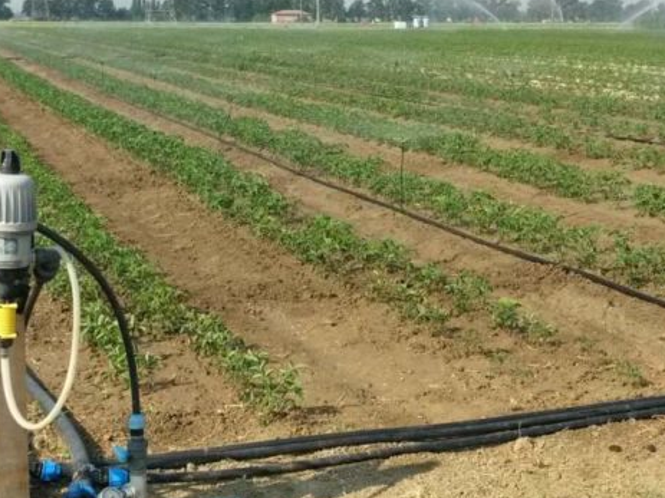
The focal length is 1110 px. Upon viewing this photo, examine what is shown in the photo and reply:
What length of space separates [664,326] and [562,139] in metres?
7.59

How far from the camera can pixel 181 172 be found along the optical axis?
39.5ft

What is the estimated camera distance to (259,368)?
5896 millimetres

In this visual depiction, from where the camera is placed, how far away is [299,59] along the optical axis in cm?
3416

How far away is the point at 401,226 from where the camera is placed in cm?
950

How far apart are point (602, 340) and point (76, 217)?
5.04 meters

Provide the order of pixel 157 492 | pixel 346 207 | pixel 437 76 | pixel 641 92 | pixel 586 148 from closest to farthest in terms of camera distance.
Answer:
pixel 157 492
pixel 346 207
pixel 586 148
pixel 641 92
pixel 437 76

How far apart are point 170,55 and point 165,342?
32.4m

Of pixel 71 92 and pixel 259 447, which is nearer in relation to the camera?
pixel 259 447

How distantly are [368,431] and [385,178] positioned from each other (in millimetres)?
6647

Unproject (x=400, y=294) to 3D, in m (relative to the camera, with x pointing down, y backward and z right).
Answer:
(0.30, -7.32, 0.45)

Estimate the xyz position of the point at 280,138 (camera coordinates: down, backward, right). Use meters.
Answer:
(-1.42, -14.25, -0.66)

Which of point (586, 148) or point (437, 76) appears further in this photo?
point (437, 76)

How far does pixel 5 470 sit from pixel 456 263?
5.24 meters

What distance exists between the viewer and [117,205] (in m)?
10.9

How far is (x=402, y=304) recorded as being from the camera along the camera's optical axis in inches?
280

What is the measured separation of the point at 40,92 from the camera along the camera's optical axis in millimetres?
22429

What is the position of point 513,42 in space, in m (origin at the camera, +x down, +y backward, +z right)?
(-9.41, -49.79, 8.24)

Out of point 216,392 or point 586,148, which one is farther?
point 586,148

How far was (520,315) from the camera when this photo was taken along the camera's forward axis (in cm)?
690

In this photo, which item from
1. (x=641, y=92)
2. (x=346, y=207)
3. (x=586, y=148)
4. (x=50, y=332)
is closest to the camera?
(x=50, y=332)

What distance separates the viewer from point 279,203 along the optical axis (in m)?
10.2

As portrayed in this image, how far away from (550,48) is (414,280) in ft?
120
